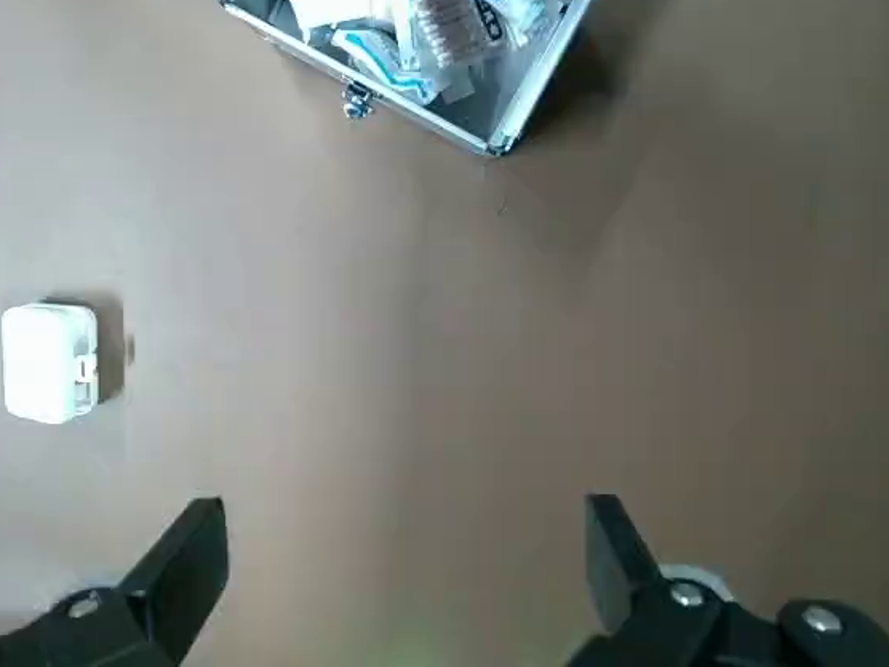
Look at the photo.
Seen from the camera, the white box at pixel (48, 360) lies at a depth of 0.580 metres.
The longest measurement of the white box at pixel (48, 360) is around 0.115 metres.
